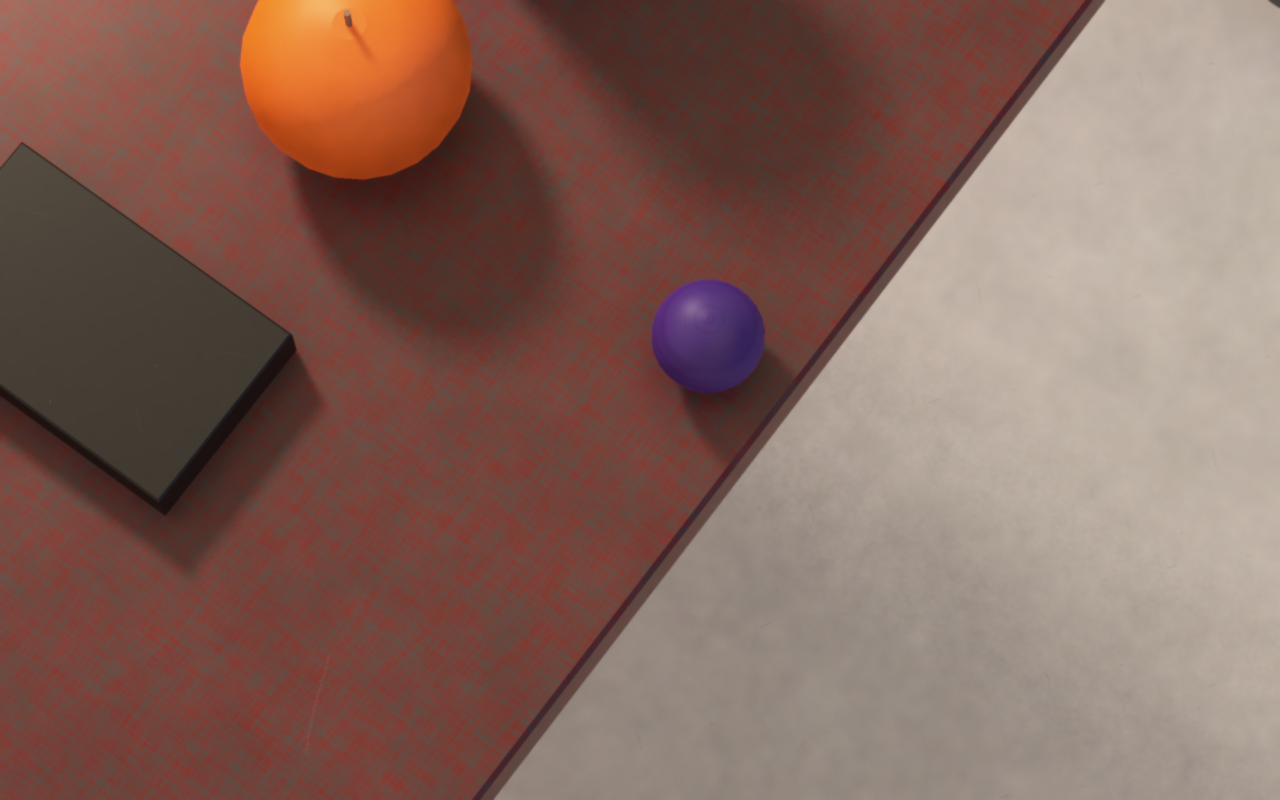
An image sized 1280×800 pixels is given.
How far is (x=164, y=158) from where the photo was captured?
140.0 cm

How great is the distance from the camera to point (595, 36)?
4.636 feet

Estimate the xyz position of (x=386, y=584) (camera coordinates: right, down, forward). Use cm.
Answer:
(-8.9, 6.4, 135.5)

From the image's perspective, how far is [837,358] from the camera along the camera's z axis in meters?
2.182

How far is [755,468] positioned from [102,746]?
866mm

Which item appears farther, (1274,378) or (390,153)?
(1274,378)

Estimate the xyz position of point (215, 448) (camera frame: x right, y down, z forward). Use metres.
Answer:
(-0.149, 0.017, 1.364)

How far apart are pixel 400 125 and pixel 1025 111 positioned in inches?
36.81

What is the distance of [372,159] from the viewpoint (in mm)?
1351

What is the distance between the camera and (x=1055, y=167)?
221.4cm

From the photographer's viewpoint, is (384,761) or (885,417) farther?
(885,417)

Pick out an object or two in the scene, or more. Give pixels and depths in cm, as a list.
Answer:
- ball (708,336): 134.0 cm

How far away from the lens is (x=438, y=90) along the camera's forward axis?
1.346 metres

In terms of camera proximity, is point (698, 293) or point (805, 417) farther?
point (805, 417)

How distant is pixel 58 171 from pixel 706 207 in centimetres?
23.1

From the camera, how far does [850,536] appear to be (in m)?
2.153

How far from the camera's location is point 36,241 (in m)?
1.370

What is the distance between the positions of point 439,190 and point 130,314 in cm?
12.1
